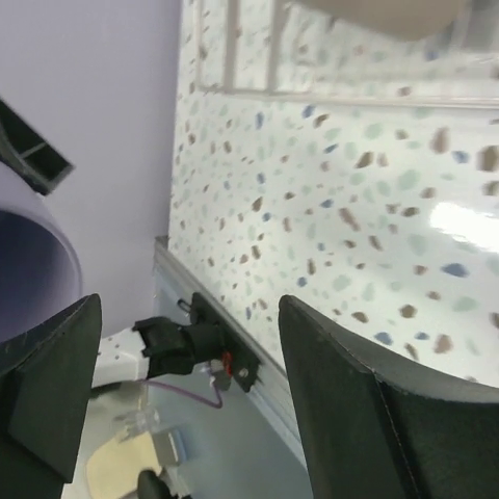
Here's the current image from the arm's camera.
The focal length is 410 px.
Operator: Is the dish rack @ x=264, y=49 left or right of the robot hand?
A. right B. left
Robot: A. right
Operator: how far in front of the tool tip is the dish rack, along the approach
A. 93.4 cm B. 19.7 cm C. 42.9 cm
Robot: C. 42.9 cm
